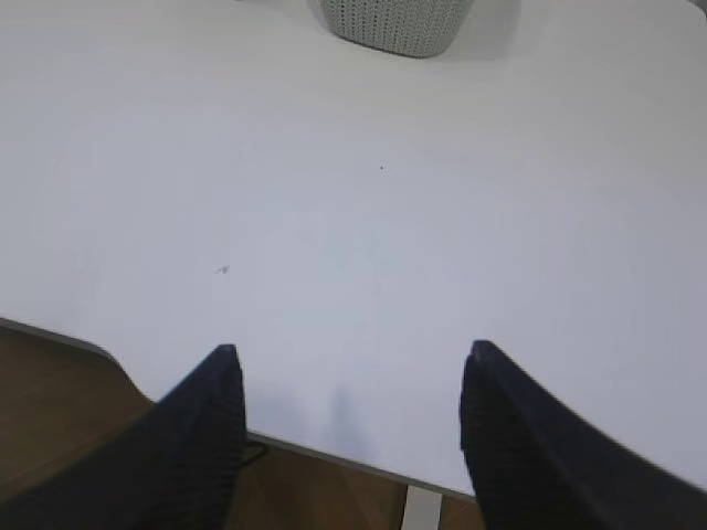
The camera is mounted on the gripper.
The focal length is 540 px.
Input: Depth estimate for the point at (169, 241), please. (in millimetres) Digits only.
Output: 378
Input: Depth estimate for the point at (116, 314), please. (in millimetres) Digits only.
Output: 345
Input: Depth estimate for the point at (64, 272), please. (in millimetres) Digits only.
Output: 358
Input: Depth estimate for the point at (407, 166), please. (in millimetres) Digits only.
Output: 438
